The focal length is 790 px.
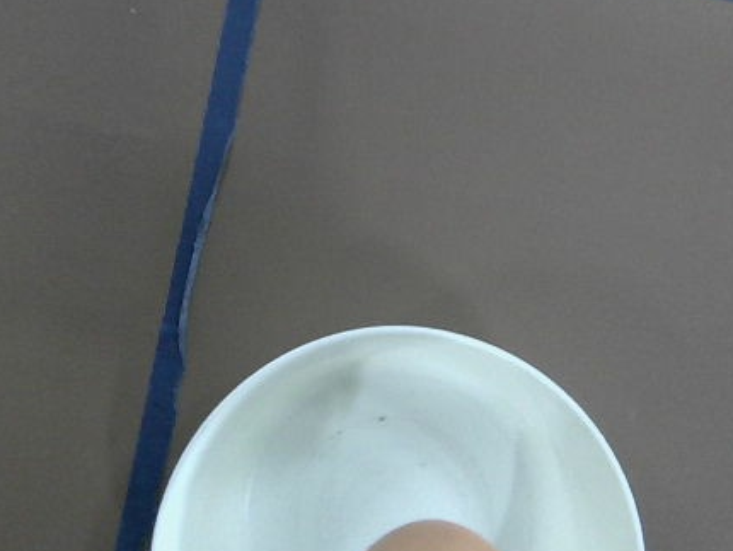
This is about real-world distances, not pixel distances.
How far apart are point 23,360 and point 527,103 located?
172 millimetres

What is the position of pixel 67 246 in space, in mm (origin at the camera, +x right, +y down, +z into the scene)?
(-91, -9, 241)

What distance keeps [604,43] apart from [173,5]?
0.13 meters

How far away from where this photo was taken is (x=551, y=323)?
0.801 feet

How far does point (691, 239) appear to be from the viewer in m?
0.24

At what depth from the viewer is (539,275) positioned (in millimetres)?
244

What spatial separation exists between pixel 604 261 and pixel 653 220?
2.0 centimetres

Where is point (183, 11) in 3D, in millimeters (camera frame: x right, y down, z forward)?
(-56, -81, 240)

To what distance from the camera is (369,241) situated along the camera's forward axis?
243mm

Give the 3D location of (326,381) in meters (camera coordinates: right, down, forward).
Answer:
(-0.011, 0.030, 0.227)

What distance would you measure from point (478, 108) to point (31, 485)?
0.18 meters

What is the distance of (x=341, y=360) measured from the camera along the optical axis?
219 mm

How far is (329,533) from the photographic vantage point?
0.777 feet

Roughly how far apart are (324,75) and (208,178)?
4.7cm

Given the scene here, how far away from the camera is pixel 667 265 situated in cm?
24.4

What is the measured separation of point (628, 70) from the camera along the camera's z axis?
0.797 feet

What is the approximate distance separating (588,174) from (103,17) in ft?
0.52

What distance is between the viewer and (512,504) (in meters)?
0.23
